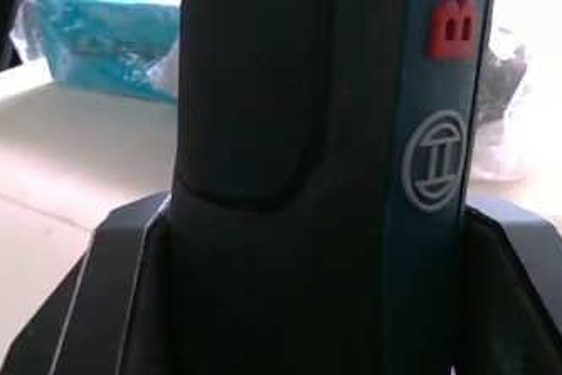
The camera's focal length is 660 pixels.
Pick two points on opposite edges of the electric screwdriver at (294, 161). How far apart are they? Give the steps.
Physical size: about 3.3 cm
Opposite edges: (178, 156), (467, 170)
Size in pixels = sqrt((467 - 178)^2 + (170 - 156)^2) = 289 px
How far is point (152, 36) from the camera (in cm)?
56.1
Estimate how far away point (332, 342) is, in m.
0.07
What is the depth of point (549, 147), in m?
0.41
